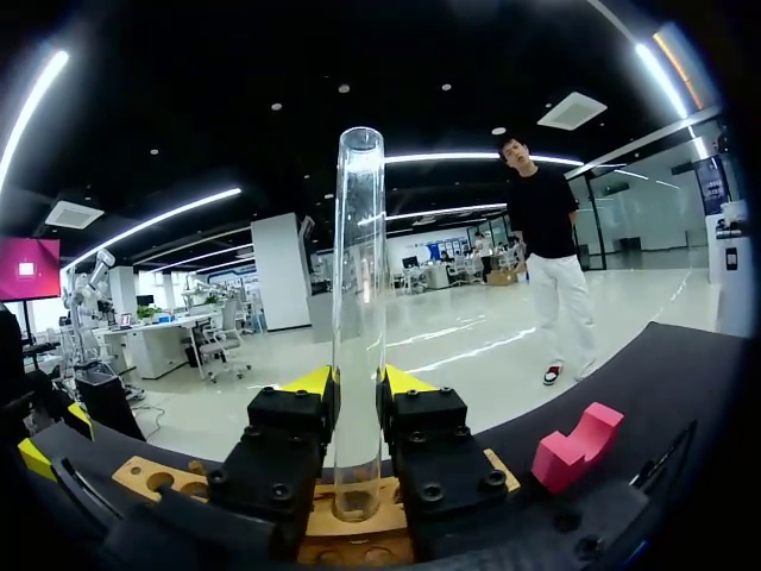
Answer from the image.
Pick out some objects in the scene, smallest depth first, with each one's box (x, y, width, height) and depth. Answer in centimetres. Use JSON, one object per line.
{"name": "white office chair", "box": [199, 301, 52, 82], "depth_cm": 274.5}
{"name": "cardboard box", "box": [488, 263, 38, 23], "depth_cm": 512.5}
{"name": "white office chair", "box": [496, 252, 16, 18], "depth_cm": 528.1}
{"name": "white office chair", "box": [465, 257, 19, 27], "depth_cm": 538.2}
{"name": "white desk", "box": [423, 264, 26, 25], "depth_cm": 548.0}
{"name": "white office chair", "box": [404, 268, 23, 27], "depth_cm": 550.2}

